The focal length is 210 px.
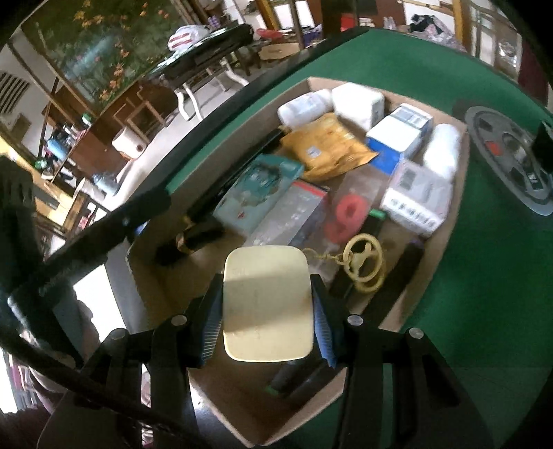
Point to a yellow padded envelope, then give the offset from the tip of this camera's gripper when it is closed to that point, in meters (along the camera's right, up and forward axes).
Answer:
(328,149), offset (0.050, 0.101, 0.032)

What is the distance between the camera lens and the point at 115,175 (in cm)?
199.1

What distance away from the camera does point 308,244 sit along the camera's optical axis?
14.9 centimetres

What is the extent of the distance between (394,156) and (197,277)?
0.195 metres

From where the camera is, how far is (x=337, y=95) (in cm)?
17.8

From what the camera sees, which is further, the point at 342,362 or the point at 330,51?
the point at 330,51

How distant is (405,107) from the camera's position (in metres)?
0.148

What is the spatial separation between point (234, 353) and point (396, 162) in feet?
0.567

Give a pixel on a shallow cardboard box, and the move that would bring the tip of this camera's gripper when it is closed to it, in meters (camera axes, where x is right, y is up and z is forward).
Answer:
(446, 228), offset (0.117, 0.036, -0.026)

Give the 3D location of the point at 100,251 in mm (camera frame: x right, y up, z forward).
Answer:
(-87, -13, 87)

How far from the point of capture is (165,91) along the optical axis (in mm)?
1887

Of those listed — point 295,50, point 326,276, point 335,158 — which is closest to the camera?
point 326,276

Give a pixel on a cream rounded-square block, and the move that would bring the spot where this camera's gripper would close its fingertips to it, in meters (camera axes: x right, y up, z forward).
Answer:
(266,304), offset (-0.001, -0.001, -0.029)

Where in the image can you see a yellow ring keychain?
[363,263]

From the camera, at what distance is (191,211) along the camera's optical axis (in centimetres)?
20.2

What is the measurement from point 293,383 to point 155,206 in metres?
0.152

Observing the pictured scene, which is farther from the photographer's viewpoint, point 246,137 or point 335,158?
point 246,137

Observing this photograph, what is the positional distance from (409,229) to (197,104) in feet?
5.852

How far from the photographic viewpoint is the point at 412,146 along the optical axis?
13.4 cm

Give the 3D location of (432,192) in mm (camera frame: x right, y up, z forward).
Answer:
(113, 24, 110)

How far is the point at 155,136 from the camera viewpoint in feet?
6.631
